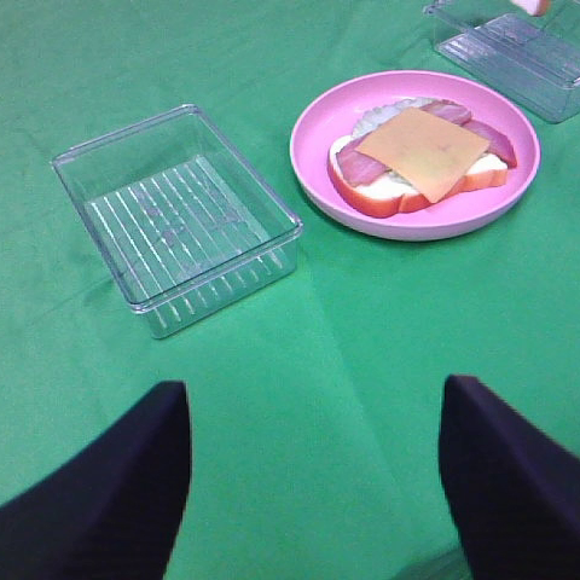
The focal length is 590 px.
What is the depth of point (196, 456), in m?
0.373
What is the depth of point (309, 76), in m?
0.644
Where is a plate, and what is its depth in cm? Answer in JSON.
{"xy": [331, 117], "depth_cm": 56.5}
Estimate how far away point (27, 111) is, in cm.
62.5
